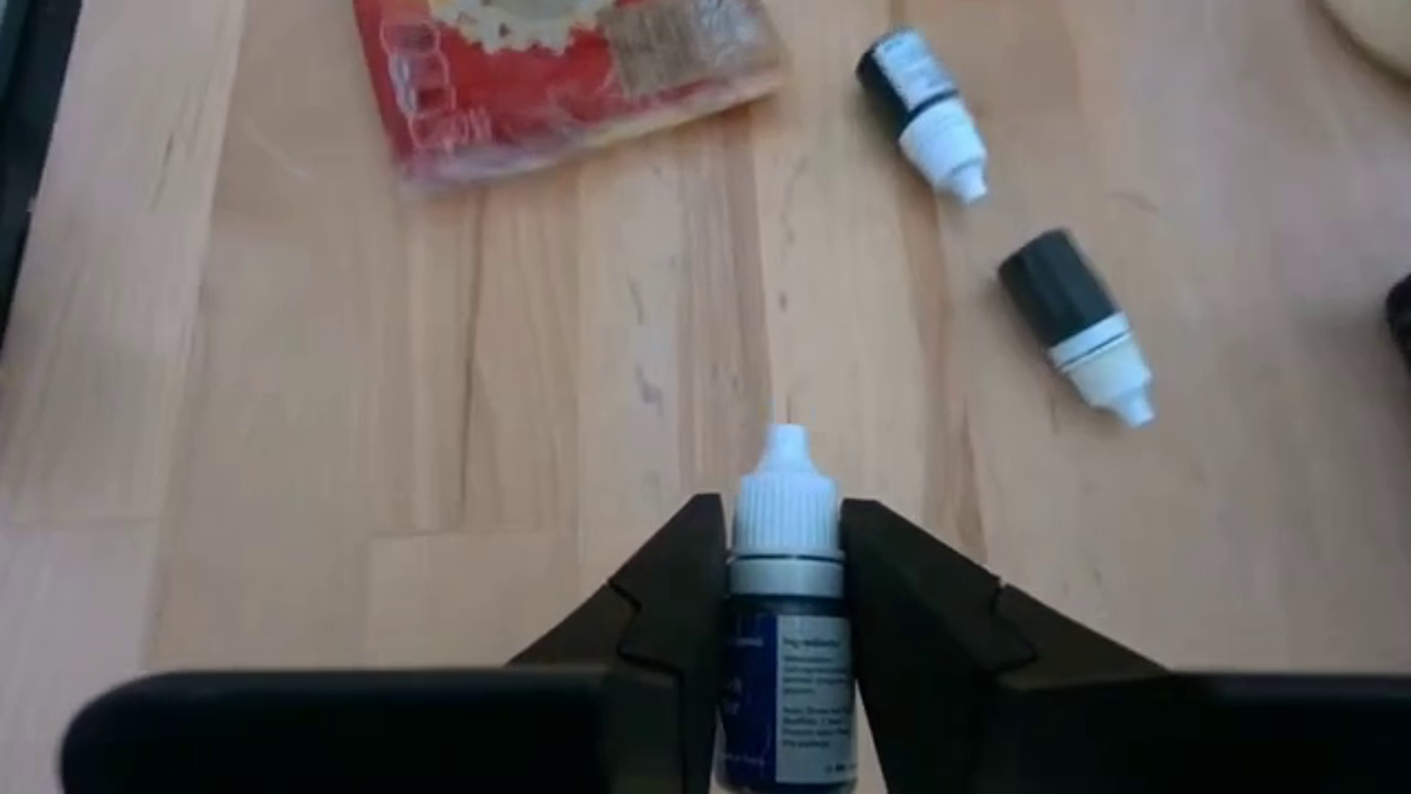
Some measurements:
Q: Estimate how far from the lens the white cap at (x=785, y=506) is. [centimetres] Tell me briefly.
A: It's 9.2 cm away.
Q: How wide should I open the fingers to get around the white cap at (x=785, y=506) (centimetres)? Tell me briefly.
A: Around 1.3 cm, I'd say.
